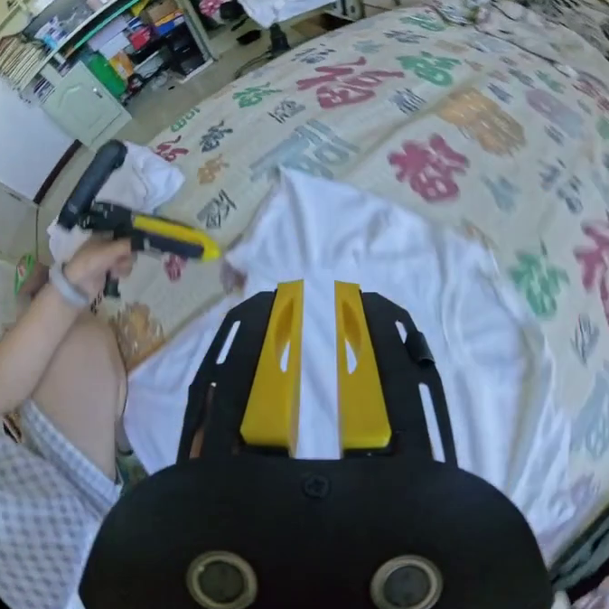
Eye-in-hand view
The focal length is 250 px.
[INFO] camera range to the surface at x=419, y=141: 33.9 centimeters
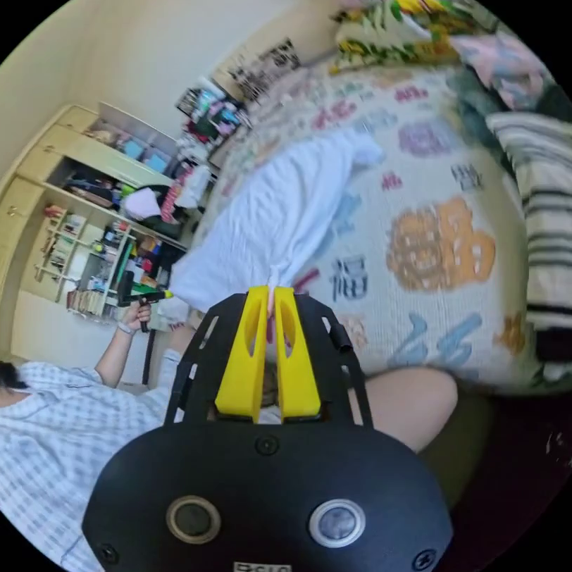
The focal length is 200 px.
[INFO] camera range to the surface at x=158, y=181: 213.3 centimeters
